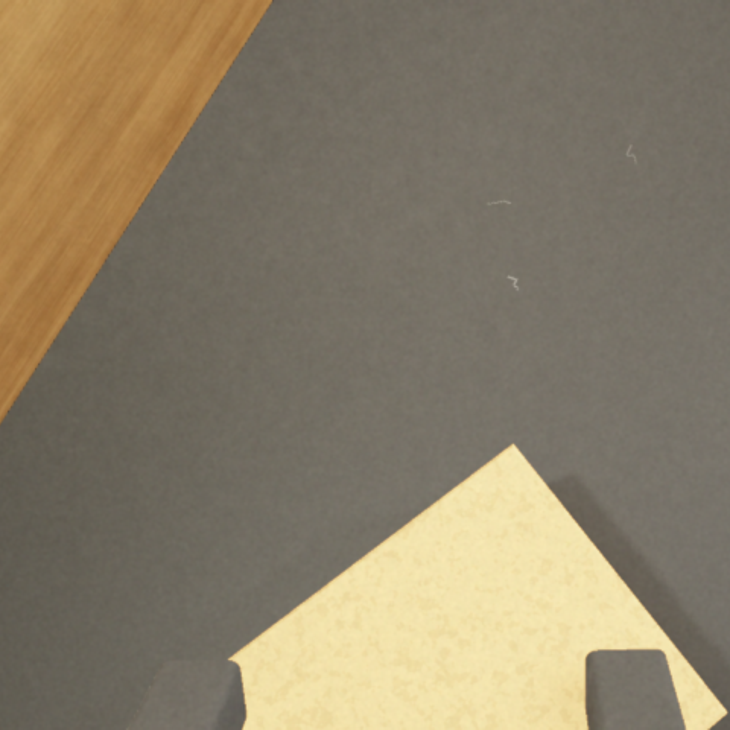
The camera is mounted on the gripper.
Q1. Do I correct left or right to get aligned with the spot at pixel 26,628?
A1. left

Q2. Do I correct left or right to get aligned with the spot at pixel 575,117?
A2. right

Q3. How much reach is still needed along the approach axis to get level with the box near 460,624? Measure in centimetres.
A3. 9.9 cm

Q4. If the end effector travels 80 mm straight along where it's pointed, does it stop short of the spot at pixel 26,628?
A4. yep

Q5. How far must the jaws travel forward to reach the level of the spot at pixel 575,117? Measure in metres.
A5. 0.243 m

